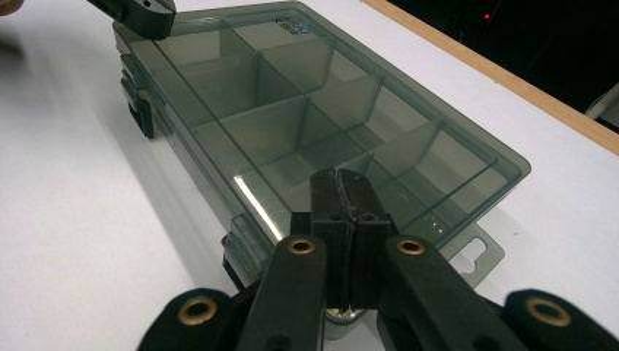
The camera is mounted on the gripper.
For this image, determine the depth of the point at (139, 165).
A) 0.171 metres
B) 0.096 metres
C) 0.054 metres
A
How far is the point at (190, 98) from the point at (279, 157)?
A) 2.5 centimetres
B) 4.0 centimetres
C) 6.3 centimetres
C
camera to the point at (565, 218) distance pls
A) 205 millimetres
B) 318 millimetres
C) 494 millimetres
A
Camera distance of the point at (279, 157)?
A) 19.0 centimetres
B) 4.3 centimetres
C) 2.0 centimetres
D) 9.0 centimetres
A
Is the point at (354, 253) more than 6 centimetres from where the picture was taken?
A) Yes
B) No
A
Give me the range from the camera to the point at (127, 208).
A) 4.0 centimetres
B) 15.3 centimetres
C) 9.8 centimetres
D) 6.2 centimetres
B
